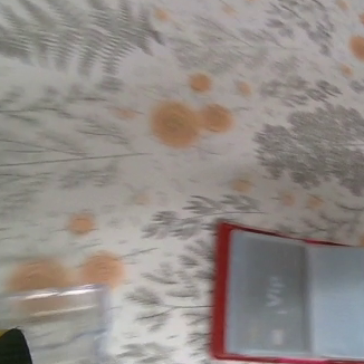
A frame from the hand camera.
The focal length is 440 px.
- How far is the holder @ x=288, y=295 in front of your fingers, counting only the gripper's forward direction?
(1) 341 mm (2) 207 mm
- 2
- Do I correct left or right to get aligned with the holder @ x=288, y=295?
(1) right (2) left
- 1
